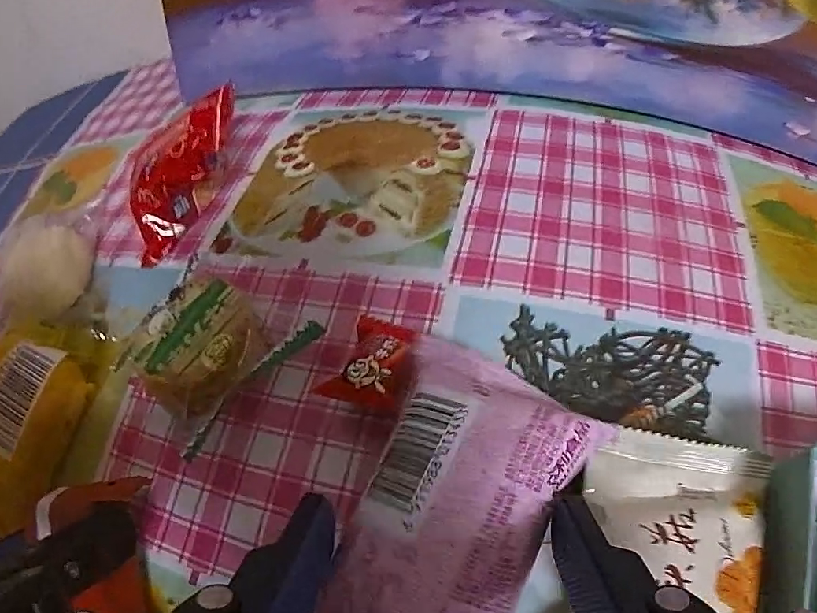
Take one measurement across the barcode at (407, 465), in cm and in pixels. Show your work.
Physical size ≈ 3.1 cm
Edges: (387, 505), (443, 397)
Size in pixels = sqrt((443 - 387)^2 + (505 - 397)^2) = 122 px
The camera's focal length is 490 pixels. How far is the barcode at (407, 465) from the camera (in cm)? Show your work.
Distance from the camera = focal length * physical size / size in pixels = 490 * 3.1 / 122 = 12.5 cm
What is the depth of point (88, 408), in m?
0.174
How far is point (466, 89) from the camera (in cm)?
23.9
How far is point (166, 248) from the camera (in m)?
0.202
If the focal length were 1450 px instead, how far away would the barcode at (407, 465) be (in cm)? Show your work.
Distance from the camera = focal length * physical size / size in pixels = 1450 * 3.1 / 122 = 36.8 cm
